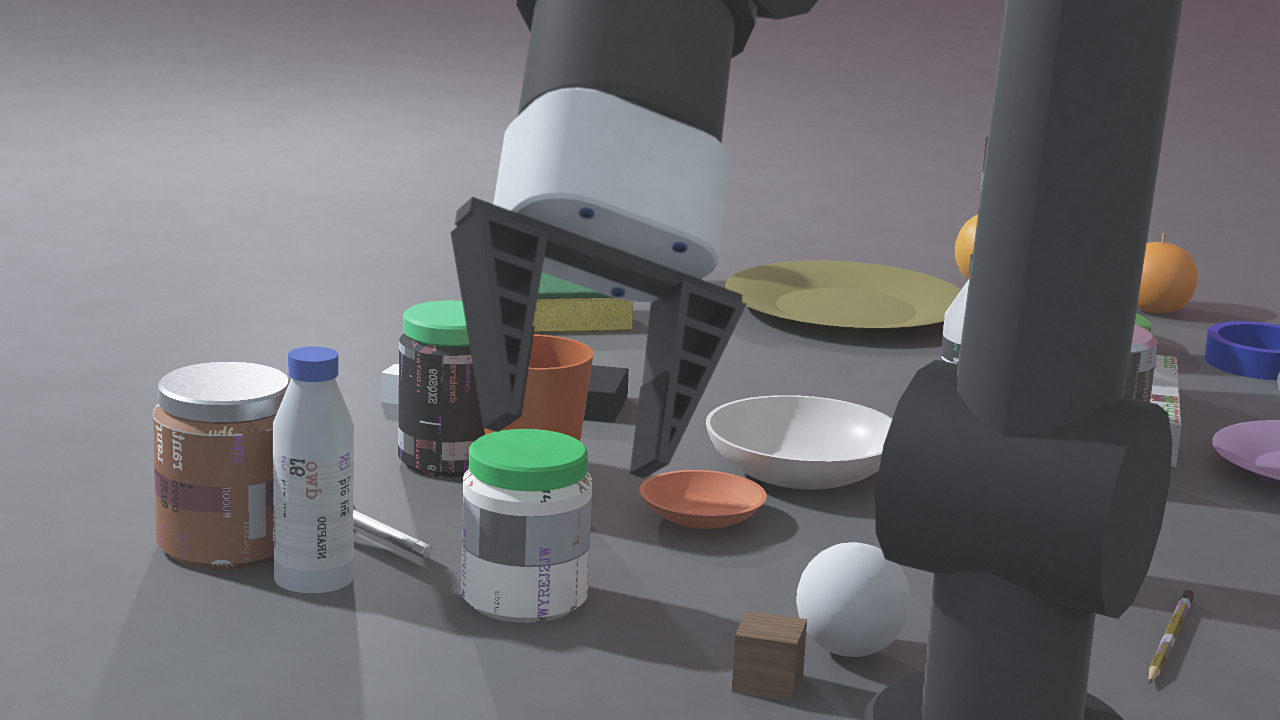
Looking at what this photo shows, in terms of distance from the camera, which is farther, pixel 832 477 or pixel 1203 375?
pixel 1203 375

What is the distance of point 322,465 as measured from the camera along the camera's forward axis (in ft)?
4.309

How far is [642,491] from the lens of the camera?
58.06 inches

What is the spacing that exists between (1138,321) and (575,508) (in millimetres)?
783

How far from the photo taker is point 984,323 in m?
1.054

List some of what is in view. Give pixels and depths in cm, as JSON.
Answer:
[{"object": "bowl", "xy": [702, 498], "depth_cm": 150.7}, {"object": "pencil", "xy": [1170, 635], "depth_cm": 131.5}]

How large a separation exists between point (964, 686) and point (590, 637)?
27.7 cm

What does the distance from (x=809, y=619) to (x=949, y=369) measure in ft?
0.743

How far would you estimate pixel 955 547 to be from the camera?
1066 mm

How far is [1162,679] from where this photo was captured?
127.3 centimetres

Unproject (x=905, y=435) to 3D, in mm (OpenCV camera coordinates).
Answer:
(130, 37, 1071)

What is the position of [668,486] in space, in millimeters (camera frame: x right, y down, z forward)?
(20, 87, 1506)

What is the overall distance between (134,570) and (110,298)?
613 millimetres

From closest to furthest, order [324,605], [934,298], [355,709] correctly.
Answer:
[355,709] → [324,605] → [934,298]

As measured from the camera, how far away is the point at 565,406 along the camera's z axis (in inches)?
57.00

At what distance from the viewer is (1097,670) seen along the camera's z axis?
128.0cm

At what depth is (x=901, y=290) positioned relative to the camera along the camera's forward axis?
2.031 meters

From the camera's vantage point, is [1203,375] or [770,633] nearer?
[770,633]
